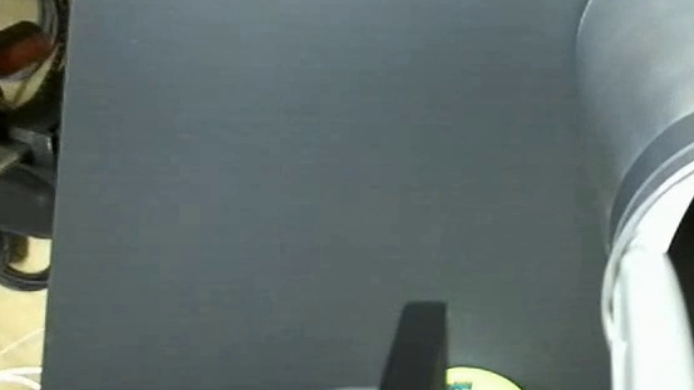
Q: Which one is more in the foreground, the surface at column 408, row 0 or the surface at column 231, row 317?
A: The surface at column 408, row 0 sits closer.
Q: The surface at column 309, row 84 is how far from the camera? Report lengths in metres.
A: 0.451 m from the camera.
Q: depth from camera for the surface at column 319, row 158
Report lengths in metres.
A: Approximately 0.465 m.
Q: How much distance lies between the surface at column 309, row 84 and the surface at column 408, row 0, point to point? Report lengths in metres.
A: About 0.064 m apart.
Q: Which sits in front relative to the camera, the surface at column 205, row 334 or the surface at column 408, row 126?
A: Going with the surface at column 408, row 126.
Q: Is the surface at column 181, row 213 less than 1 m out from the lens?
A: yes
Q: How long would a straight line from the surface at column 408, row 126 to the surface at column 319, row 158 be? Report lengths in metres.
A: Just about 0.048 m.
